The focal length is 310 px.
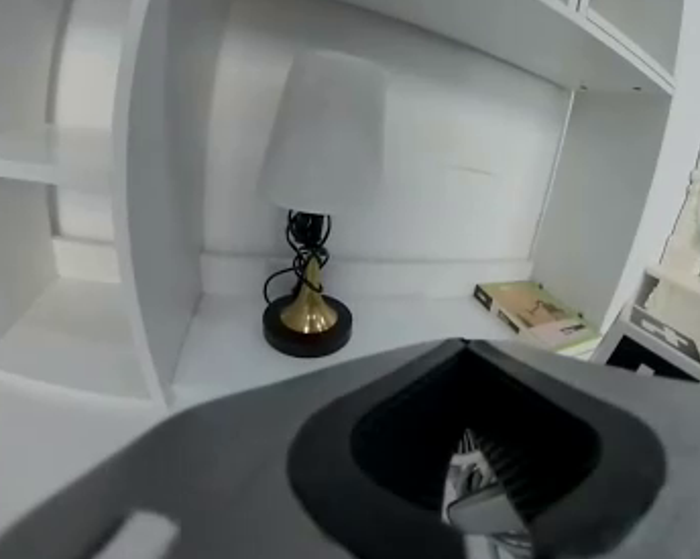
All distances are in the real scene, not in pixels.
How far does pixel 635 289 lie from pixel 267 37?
1.386m

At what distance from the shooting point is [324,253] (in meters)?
0.432

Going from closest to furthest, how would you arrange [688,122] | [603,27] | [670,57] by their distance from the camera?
[603,27] → [670,57] → [688,122]

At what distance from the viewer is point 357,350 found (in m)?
0.468

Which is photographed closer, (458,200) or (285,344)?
(285,344)

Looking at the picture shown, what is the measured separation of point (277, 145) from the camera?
32.2 centimetres

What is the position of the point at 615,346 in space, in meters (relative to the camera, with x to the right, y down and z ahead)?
(0.134, 0.046, 0.127)

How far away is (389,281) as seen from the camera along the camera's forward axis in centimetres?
59.2

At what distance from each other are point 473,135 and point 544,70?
0.192m

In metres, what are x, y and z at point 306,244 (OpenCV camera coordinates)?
(-0.058, -0.044, 0.421)

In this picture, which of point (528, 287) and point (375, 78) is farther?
point (528, 287)

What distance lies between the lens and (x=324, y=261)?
1.555 ft

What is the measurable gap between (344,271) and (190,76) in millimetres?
377

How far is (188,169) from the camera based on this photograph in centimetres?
38.5

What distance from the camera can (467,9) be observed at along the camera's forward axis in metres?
0.262

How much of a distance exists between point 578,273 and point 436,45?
538 millimetres

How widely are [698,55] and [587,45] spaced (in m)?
1.002

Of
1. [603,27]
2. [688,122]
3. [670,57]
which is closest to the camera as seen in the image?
[603,27]

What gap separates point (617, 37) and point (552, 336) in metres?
0.502

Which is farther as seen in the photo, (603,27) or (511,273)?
(511,273)

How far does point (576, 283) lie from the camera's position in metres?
0.535

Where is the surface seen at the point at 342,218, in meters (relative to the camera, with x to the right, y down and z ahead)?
(-0.014, -0.102, 0.531)

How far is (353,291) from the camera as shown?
0.586m
